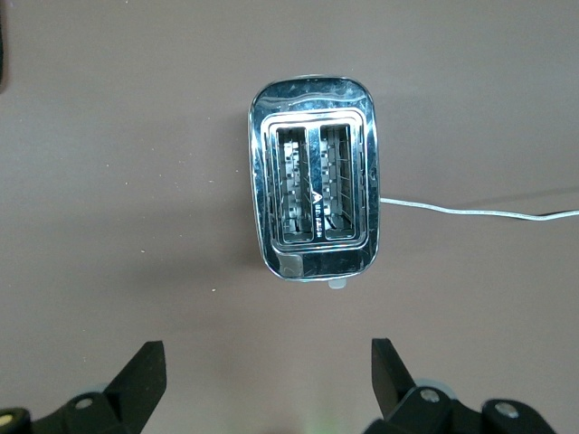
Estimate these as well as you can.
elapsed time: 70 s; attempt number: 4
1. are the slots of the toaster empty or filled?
they look empty
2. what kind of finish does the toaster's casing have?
it has a shiny, mirror-like chrome finish.
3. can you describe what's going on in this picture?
a shiny metal toaster is seen from above on a plain greyish-brown surface, with a light-coloured cord running off to the right. two black gripper fingers reach in from the bottom corners, and nothing is held between them.
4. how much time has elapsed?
70 seconds have elapsed.
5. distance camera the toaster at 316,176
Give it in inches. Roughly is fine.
Roughly 17 inches.
